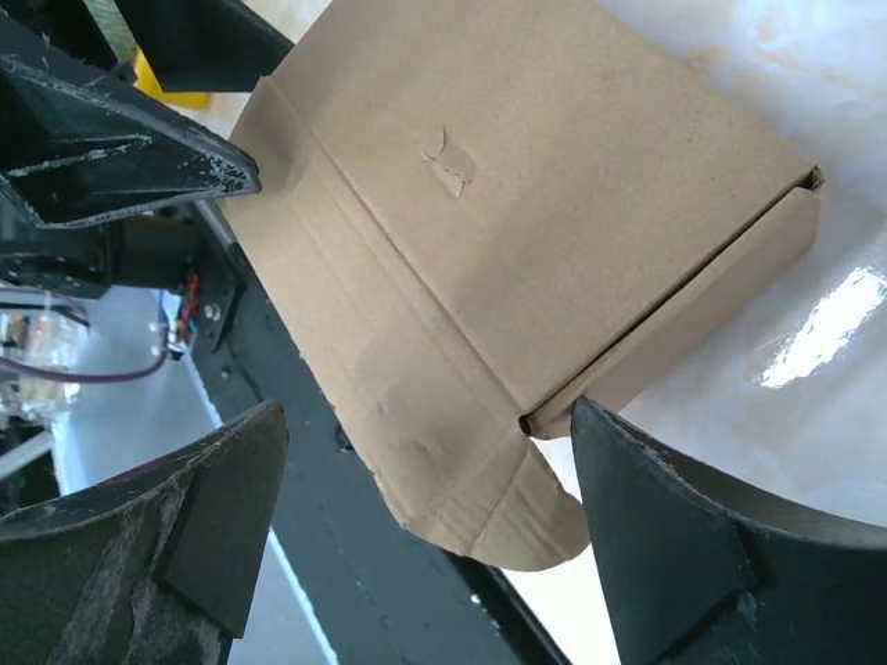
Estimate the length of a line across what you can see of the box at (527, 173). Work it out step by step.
Physical size ≈ 14.2 cm
Opposite edges: (342, 421), (633, 33)
Size in pixels = √((633 - 342)² + (421 - 33)²) = 485 px
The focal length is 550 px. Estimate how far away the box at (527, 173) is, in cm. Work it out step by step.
Depth = focal length · physical size / size in pixels = 550 · 14.2 / 485 = 16.1 cm
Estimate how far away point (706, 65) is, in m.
0.184
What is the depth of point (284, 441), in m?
0.145
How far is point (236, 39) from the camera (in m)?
0.224
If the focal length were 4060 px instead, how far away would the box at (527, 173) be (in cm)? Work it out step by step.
Depth = focal length · physical size / size in pixels = 4060 · 14.2 / 485 = 118.9 cm
